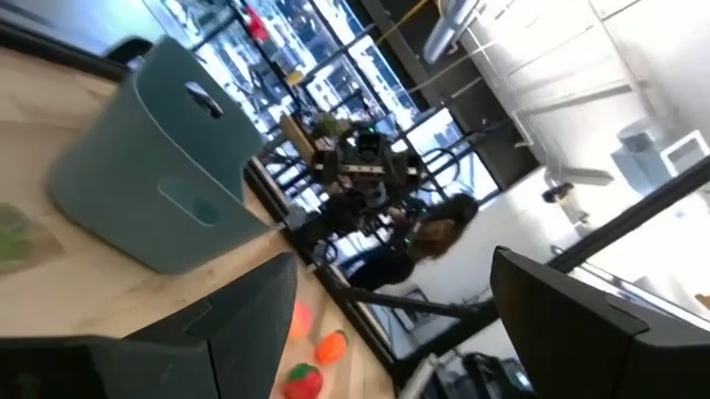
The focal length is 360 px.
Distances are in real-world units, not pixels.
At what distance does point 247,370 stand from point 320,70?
4.42 metres

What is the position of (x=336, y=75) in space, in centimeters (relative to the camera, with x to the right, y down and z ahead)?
(-25.3, -148.1, 417.2)

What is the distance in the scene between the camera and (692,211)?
2.53 meters

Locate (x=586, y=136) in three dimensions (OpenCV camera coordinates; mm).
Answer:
(2166, -633, 3392)

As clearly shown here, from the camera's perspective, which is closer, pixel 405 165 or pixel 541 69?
pixel 405 165

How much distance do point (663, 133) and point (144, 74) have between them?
3.21 m

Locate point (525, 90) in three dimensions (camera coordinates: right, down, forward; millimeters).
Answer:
(1770, -1200, 3793)

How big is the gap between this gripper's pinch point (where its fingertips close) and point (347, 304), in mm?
708

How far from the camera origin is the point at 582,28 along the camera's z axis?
2809mm

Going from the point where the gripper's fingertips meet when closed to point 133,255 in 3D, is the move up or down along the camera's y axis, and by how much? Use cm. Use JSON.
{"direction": "down", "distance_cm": 2.9}

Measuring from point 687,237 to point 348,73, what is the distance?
344.6 cm

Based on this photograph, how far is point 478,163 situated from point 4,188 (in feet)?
14.19

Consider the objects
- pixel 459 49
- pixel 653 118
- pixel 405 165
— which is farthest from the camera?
pixel 459 49

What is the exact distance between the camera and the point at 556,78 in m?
3.35

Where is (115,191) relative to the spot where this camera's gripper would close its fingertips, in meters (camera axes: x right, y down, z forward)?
(-0.204, -0.029, 0.176)

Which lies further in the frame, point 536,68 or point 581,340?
point 536,68

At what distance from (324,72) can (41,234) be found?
4.20 metres

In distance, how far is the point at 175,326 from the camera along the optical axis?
0.06 m

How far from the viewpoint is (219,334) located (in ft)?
0.20

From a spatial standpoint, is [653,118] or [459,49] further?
[459,49]

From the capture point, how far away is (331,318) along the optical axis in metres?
0.69

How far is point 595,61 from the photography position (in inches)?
113.32

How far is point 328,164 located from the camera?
0.61 m

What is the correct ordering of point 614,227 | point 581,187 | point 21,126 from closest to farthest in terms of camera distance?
point 21,126, point 614,227, point 581,187

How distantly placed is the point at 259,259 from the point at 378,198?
0.24 metres

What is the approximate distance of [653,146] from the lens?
8.226ft

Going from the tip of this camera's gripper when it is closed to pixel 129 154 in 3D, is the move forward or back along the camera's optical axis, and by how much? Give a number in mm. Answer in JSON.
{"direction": "forward", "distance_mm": 162}
